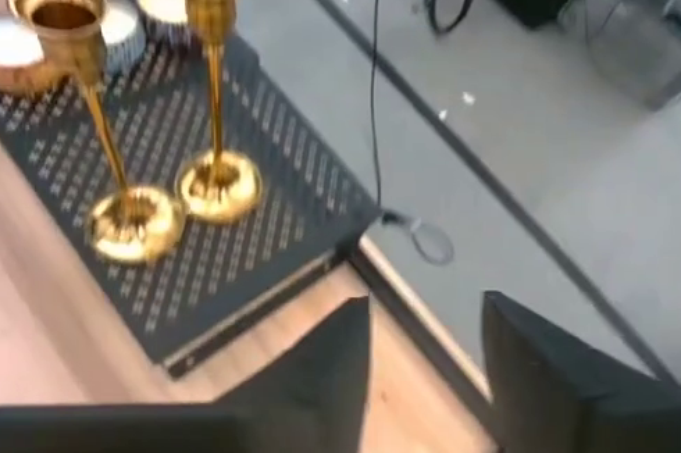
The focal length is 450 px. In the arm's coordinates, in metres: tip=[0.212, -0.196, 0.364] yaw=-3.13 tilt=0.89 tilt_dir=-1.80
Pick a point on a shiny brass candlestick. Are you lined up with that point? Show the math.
Shiny brass candlestick: at (135, 218)
Where the gripper would land if lowered straight down: (302, 417)
Offset right in the image ≈ -0.136 m
Offset up in the image ≈ 0.127 m
Image right, in the arm's axes = (cos(yaw), sin(yaw)) = (cos(-3.13), sin(-3.13)) = (-1.000, -0.012)
Image up, in the arm's axes = (-sin(yaw), cos(yaw)) = (0.012, -1.000)
Move = offset right × image right + offset up × image up = -0.136 × (-1.000, -0.012) + 0.127 × (0.012, -1.000) = (0.138, -0.125) m
Target = tip + move = (0.212, -0.196) + (0.138, -0.125) = (0.350, -0.321) m
Length of the move = √(0.138² + (-0.125)²) = 0.186 m
Lined up (within 0.02 m)? 0.186 ≥ 0.02, so no
